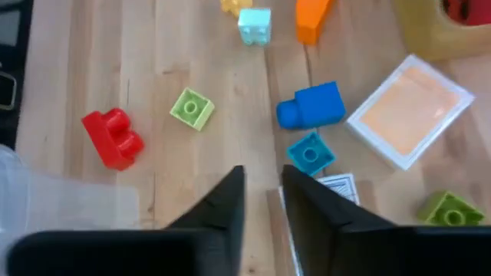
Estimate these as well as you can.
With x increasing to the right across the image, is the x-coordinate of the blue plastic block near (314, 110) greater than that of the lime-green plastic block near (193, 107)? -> yes
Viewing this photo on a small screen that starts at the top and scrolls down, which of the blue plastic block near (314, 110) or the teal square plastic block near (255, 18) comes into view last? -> the blue plastic block
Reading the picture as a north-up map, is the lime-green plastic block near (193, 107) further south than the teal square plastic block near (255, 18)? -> yes
